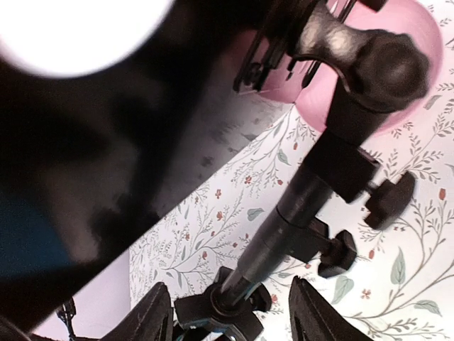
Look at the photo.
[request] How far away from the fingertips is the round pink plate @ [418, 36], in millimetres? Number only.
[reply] 292
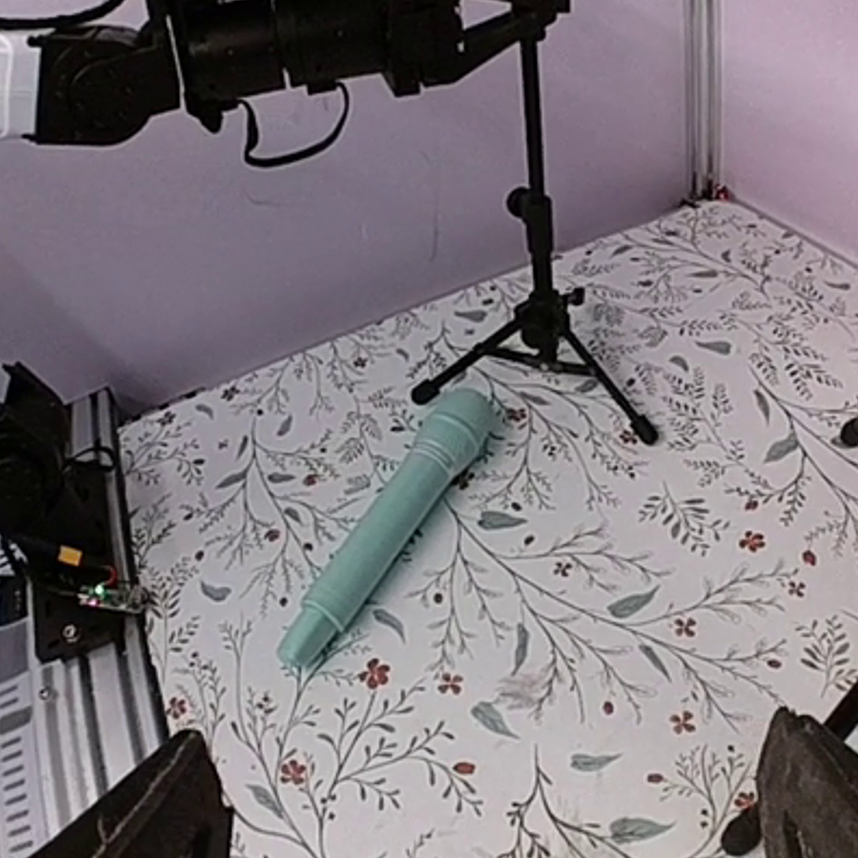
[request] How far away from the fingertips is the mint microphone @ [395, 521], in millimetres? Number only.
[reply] 380
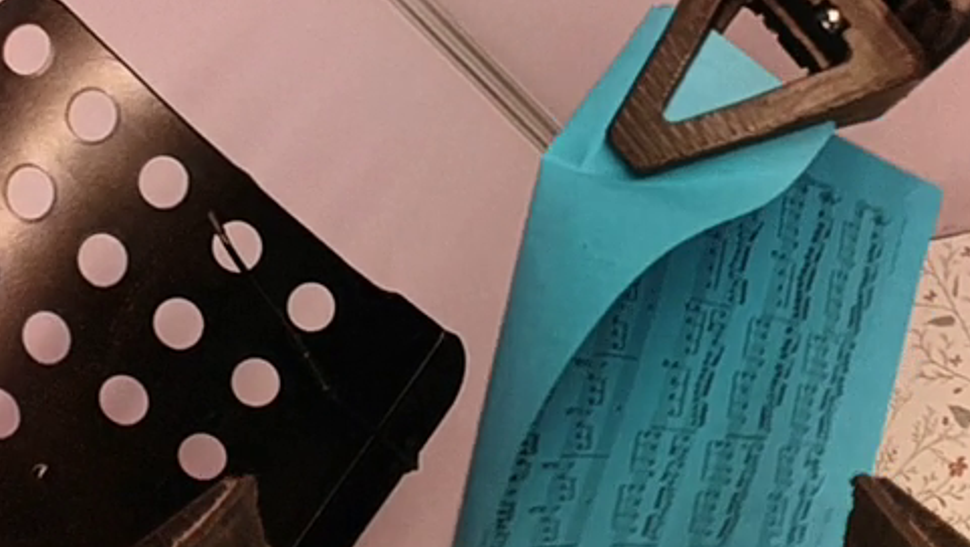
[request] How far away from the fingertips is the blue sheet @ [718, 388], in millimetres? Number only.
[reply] 141
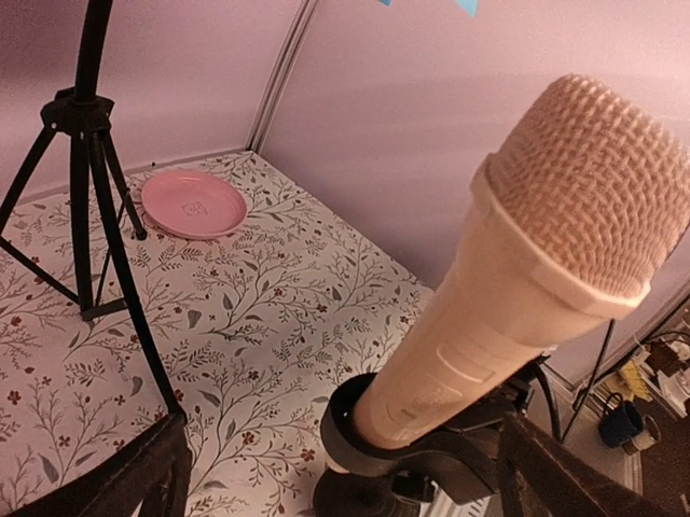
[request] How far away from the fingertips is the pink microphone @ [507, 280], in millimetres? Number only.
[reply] 63
